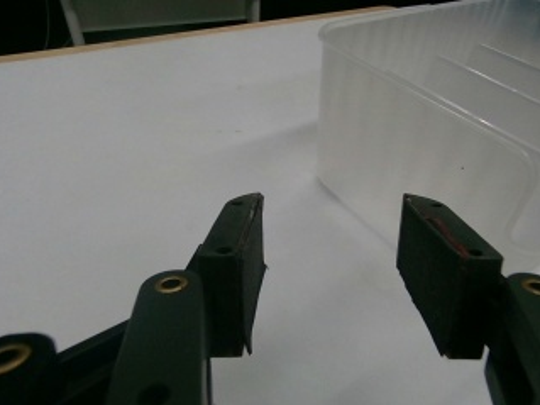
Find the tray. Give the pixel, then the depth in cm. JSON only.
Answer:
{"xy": [481, 127], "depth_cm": 12.6}

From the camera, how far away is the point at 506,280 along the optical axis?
0.066m

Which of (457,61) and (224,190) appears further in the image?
(457,61)

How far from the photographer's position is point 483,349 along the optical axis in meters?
0.073

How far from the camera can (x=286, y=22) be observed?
1.521ft

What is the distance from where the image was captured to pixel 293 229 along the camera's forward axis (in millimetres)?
207

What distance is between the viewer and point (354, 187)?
0.672 feet

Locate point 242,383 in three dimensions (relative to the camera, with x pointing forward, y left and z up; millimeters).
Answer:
(147, 11, -72)

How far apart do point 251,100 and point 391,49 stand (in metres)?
0.122

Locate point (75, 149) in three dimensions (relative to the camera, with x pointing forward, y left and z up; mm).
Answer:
(249, 127, 34)

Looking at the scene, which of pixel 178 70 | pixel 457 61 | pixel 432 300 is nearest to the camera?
pixel 432 300

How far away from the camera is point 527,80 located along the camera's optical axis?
0.241 m

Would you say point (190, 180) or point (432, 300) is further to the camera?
point (190, 180)

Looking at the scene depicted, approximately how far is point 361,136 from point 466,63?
156 mm

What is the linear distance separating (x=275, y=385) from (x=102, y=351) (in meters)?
0.098

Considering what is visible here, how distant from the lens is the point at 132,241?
0.196 metres

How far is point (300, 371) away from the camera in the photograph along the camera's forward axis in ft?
0.496
